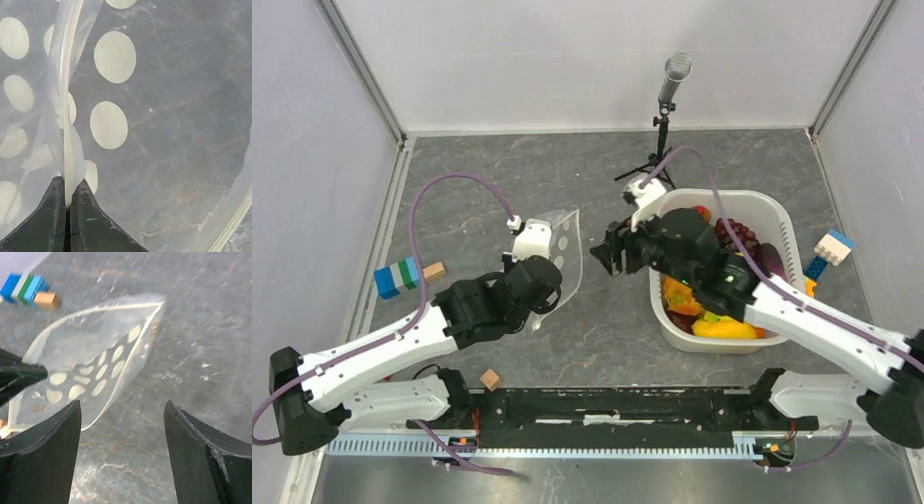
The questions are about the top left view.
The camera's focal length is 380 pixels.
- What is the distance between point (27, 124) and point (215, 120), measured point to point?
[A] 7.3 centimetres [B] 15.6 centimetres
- [B]
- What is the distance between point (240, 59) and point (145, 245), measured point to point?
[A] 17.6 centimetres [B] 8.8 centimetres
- [A]
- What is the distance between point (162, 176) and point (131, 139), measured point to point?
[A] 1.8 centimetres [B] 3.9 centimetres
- [B]
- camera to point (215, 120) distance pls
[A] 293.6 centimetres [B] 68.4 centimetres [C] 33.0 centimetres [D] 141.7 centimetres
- [C]
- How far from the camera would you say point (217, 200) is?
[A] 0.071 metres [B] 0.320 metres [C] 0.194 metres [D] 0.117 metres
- [B]
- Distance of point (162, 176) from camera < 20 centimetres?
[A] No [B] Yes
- [A]
